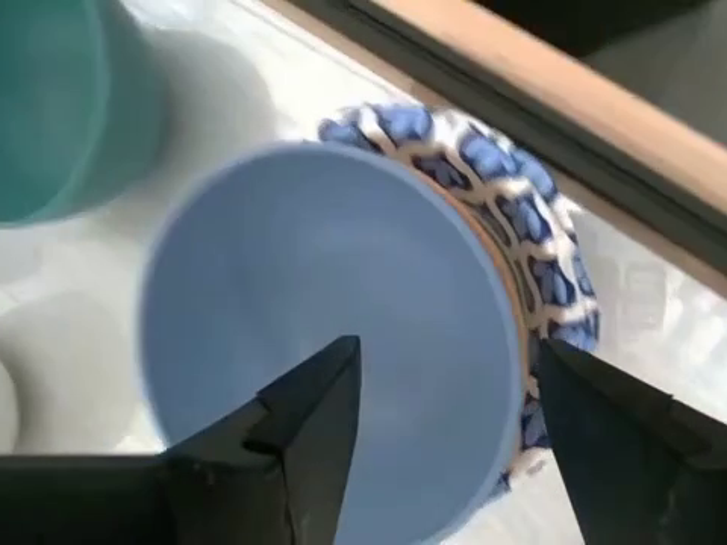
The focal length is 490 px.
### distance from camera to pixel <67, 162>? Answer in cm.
The depth is 34.4 centimetres.

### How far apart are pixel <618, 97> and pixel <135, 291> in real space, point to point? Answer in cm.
31.9 centimetres

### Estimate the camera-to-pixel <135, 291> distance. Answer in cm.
34.9 centimetres from the camera.

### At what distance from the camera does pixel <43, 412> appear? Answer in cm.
I'd estimate 38.6 centimetres.

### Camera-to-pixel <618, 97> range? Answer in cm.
Around 21.9 centimetres.

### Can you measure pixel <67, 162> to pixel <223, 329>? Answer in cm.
Roughly 20.4 centimetres in a straight line.

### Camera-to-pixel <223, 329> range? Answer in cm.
Close to 22.8 centimetres.

